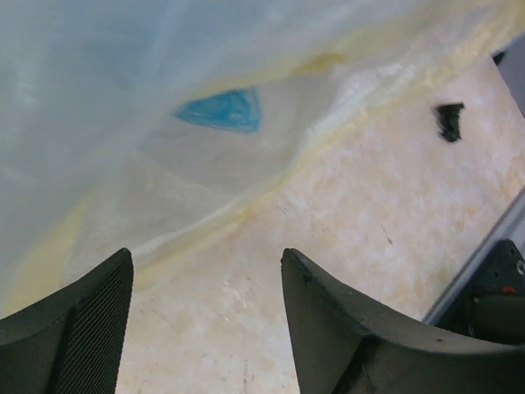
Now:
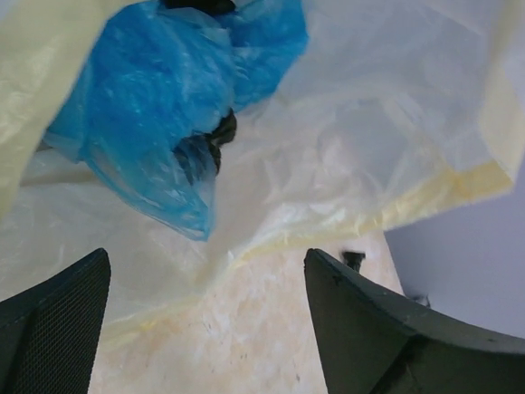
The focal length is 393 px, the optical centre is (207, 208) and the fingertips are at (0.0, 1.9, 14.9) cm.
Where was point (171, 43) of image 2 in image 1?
out of view
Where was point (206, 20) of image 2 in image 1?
out of view
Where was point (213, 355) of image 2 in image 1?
[293, 233]
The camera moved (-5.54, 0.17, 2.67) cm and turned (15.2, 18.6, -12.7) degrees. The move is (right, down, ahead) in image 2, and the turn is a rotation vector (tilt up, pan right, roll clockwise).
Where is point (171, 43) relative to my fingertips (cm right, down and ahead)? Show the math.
Same point in image 1: out of view, so can't triangulate
Depth: about 17.6 cm
Right of the camera = (x - centre x) * depth / focal length = (171 - 207) * 17.6 / 393 = -1.6 cm
Down from the camera = (y - centre y) * depth / focal length = (43 - 208) * 17.6 / 393 = -7.4 cm
Offset = (right, down, depth) - fingertips = (-1.6, -7.4, 17.6) - (0.0, 1.9, 14.9) = (-1.6, -9.3, 2.7) cm
Between the fingers? no
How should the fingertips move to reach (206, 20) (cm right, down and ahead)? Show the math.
Same point in image 1: out of view, so can't triangulate
Depth: about 19.5 cm
Right of the camera = (x - centre x) * depth / focal length = (206 - 207) * 19.5 / 393 = 0.0 cm
Down from the camera = (y - centre y) * depth / focal length = (20 - 208) * 19.5 / 393 = -9.3 cm
Offset = (right, down, depth) - fingertips = (0.0, -9.3, 19.5) - (0.0, 1.9, 14.9) = (0.0, -11.2, 4.6) cm
Between the fingers? no
